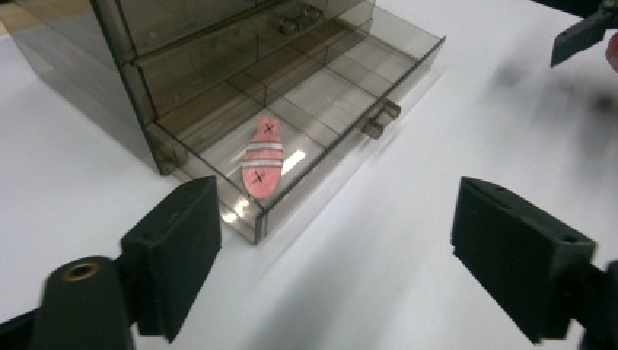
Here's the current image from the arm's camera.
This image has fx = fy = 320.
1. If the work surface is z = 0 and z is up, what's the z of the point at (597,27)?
62mm
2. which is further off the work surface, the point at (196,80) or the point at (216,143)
The point at (196,80)
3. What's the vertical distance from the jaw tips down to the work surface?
61mm
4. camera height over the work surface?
155mm
